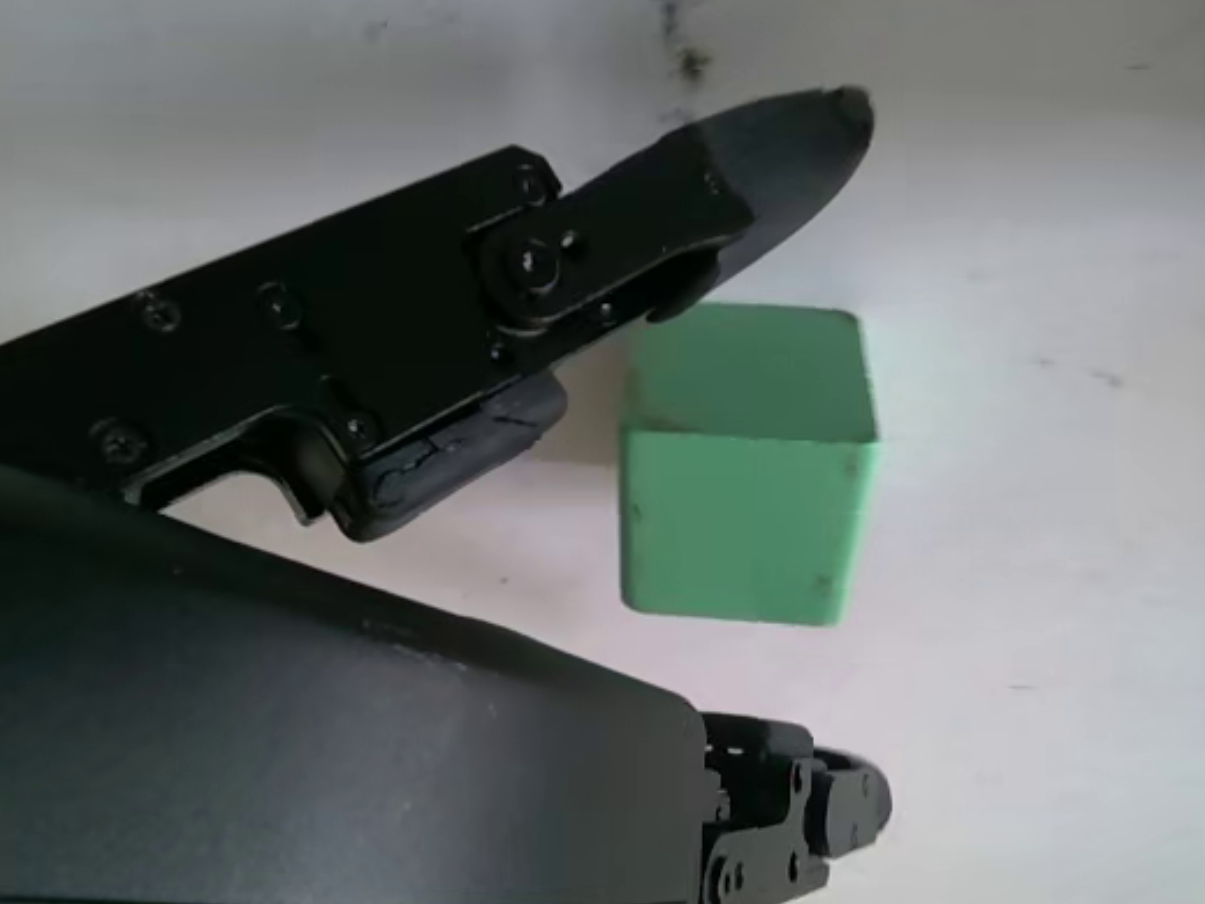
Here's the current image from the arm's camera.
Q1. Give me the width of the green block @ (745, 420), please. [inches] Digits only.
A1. 1.7

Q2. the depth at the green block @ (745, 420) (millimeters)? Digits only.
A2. 161

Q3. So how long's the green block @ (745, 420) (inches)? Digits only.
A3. 2.5

